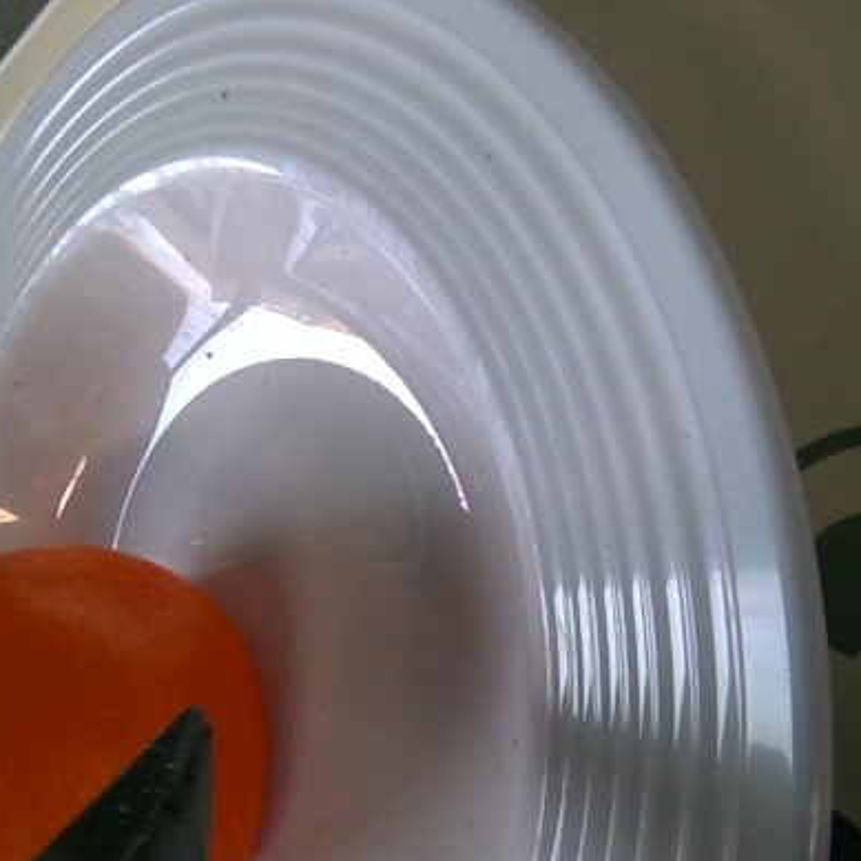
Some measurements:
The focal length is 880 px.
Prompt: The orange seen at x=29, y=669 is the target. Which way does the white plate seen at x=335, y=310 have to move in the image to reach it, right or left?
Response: left

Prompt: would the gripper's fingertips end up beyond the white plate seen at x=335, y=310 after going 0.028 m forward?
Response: no

